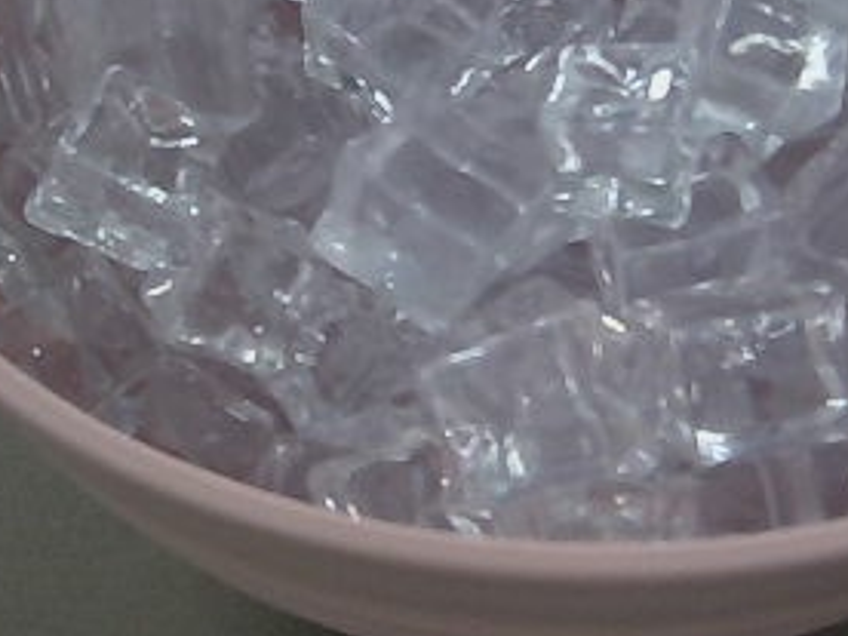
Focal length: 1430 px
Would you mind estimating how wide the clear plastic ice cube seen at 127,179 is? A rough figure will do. 22 millimeters.
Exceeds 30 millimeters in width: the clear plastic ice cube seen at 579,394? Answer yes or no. No.
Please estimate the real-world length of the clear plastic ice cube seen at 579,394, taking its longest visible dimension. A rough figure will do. 30 millimeters.
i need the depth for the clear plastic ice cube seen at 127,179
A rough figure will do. 187 millimeters.
